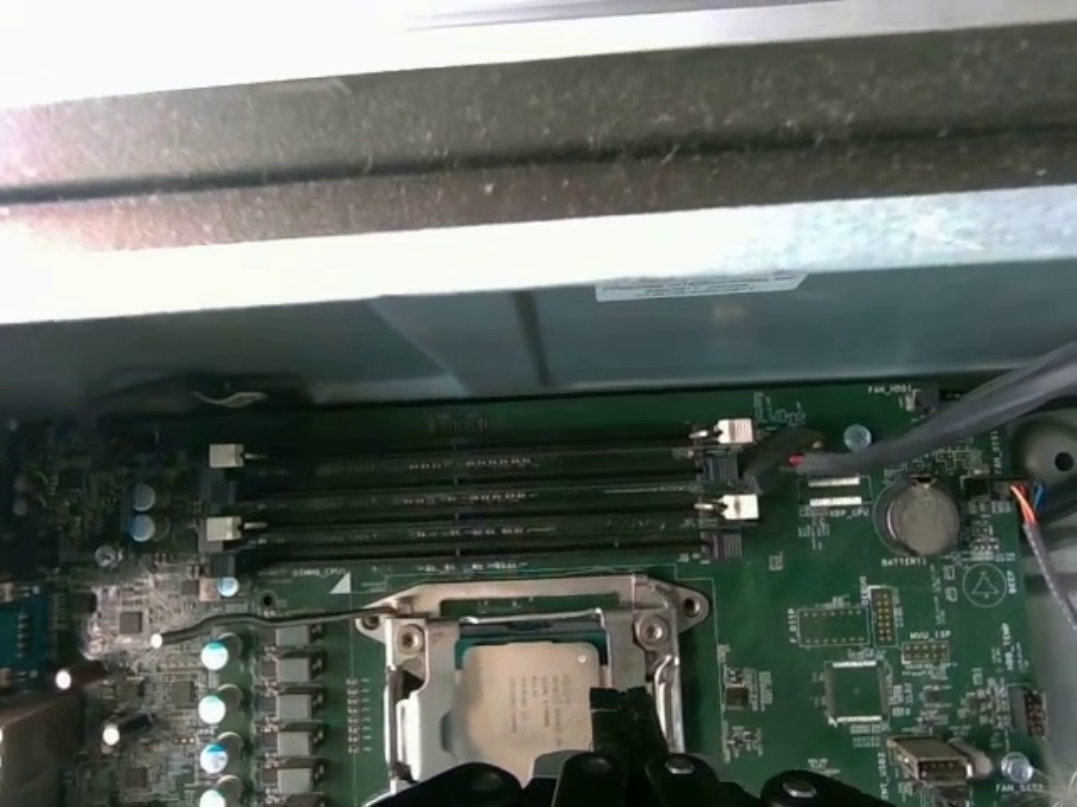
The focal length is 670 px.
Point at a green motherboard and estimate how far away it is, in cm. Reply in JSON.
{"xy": [843, 651], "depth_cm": 19.1}
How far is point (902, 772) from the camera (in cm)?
18.7
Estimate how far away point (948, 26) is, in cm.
5.1
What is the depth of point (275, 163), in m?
0.053
